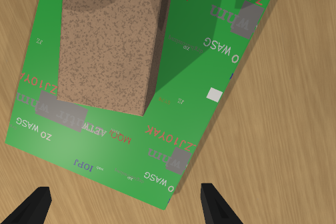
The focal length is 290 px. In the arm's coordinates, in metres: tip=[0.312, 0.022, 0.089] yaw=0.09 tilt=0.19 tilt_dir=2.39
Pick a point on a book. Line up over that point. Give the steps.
Book: at (170, 118)
Where the gripper would land: (157, 109)
Error right in the image ≈ 0.009 m
Error up in the image ≈ -0.007 m
Image right, in the arm's axes = (cos(yaw), sin(yaw)) = (cos(0.09), sin(0.09)) = (0.996, 0.090)
Image up, in the arm's axes = (-sin(yaw), cos(yaw)) = (-0.090, 0.996)
Move = error right × image right + error up × image up = 0.009 × (0.996, 0.090) + (-0.007) × (-0.090, 0.996) = (0.010, -0.006) m
Target = tip + move = (0.312, 0.022) + (0.010, -0.006) = (0.322, 0.016) m
Length of the move = √(0.010² + (-0.006)²) = 0.012 m
Already lined up (within 0.02 m)? 0.012 < 0.02, so yes
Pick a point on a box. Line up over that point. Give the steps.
Box: at (111, 52)
Where the gripper would land: (157, 109)
Error right in the image ≈ -0.016 m
Error up in the image ≈ 0.045 m
Image right, in the arm's axes = (cos(yaw), sin(yaw)) = (cos(0.09), sin(0.09)) = (0.996, 0.090)
Image up, in the arm's axes = (-sin(yaw), cos(yaw)) = (-0.090, 0.996)
Move = error right × image right + error up × image up = -0.016 × (0.996, 0.090) + 0.045 × (-0.090, 0.996) = (-0.020, 0.043) m
Target = tip + move = (0.312, 0.022) + (-0.020, 0.043) = (0.292, 0.065) m
Length of the move = √((-0.020)² + 0.043²) = 0.047 m
Already lined up (within 0.02 m)? 0.047 ≥ 0.02, so no
